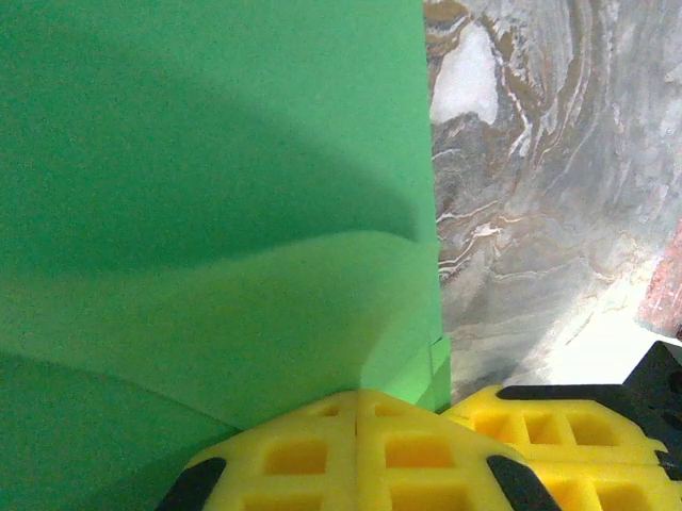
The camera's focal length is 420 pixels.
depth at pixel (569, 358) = 0.193 metres
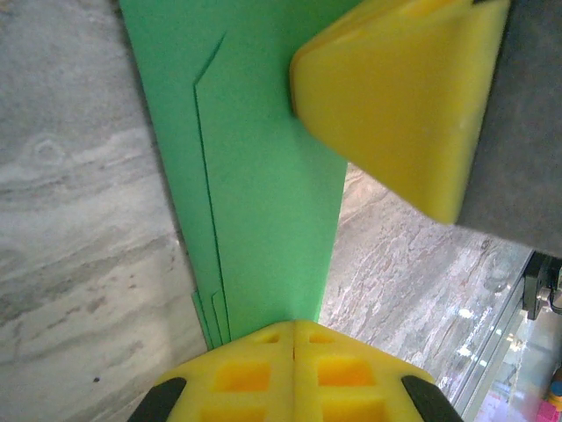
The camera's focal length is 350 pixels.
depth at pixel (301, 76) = 0.069 metres
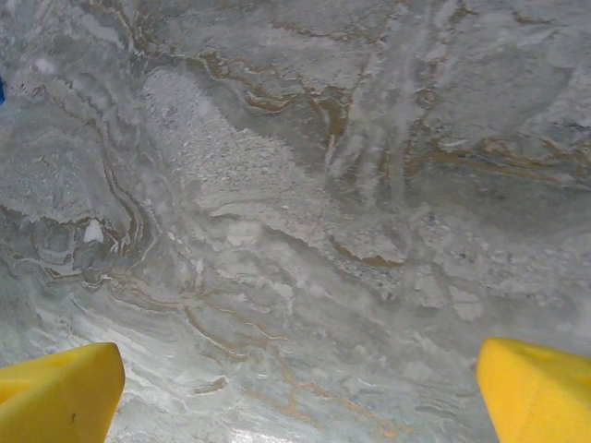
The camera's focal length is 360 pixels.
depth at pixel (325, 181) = 0.199 metres
